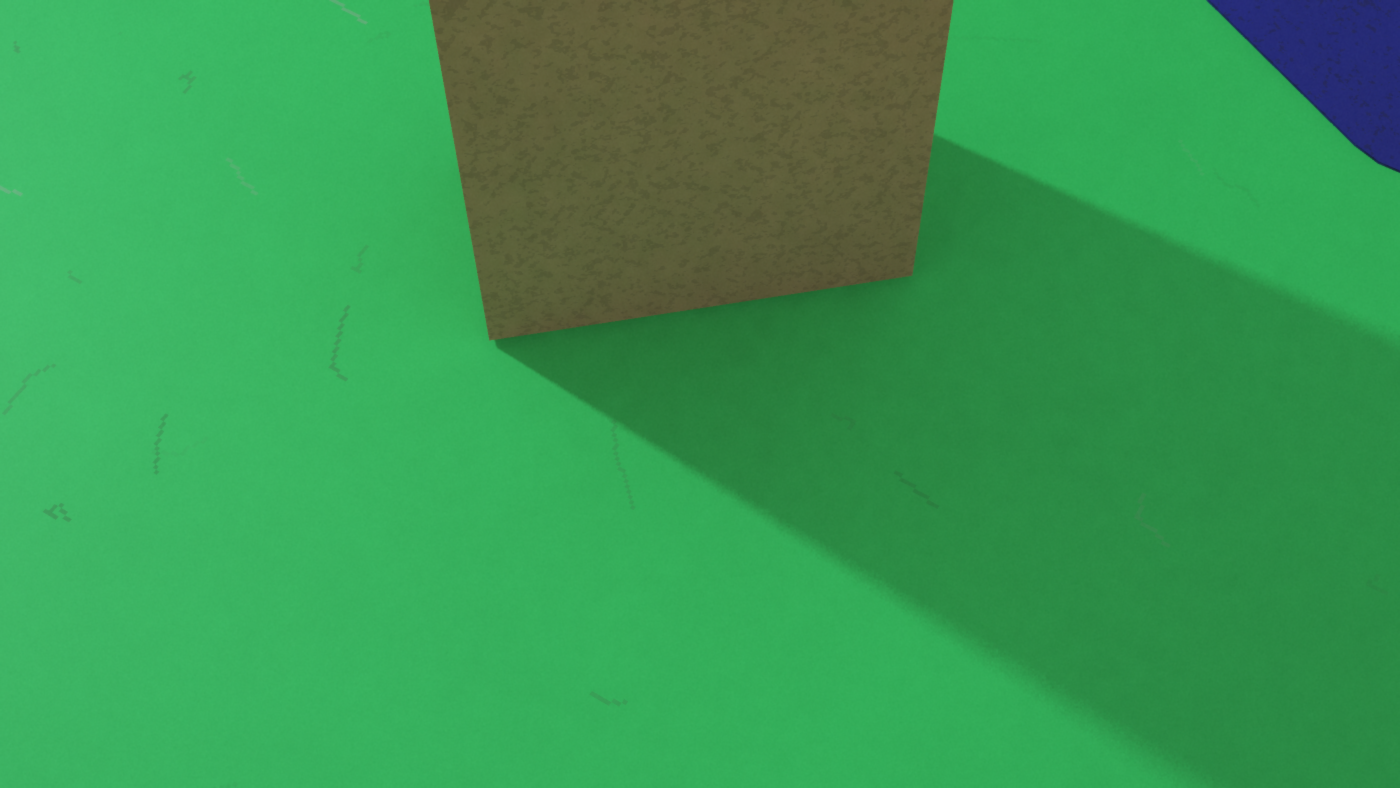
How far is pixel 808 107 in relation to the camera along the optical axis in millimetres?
292

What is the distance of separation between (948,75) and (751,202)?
7.0 cm

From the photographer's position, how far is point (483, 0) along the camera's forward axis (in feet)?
0.855

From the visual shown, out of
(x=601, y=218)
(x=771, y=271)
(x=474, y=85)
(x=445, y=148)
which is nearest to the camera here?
(x=474, y=85)

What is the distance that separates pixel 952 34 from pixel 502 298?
0.107 metres

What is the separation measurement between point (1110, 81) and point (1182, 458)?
8.1 cm

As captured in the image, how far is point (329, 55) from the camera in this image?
364 millimetres

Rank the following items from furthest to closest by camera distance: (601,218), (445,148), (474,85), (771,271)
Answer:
(445,148) → (771,271) → (601,218) → (474,85)

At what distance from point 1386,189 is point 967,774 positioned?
0.453ft

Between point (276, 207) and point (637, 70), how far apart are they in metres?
0.096

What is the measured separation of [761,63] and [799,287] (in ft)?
0.195

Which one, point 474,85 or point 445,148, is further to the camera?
point 445,148

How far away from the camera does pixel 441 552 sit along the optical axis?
308 millimetres

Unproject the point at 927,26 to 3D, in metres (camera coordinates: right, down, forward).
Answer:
(0.033, -0.054, 0.281)

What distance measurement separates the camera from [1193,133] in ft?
1.158

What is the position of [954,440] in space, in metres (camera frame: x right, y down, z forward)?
(0.042, 0.008, 0.319)

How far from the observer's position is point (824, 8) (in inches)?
10.79

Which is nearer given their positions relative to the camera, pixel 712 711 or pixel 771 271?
pixel 712 711

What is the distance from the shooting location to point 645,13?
0.880ft

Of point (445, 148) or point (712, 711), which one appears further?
point (445, 148)

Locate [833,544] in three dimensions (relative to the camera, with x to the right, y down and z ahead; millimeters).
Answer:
(21, 24, 308)

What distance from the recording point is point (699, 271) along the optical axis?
0.323 meters

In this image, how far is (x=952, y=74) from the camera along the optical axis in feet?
1.184
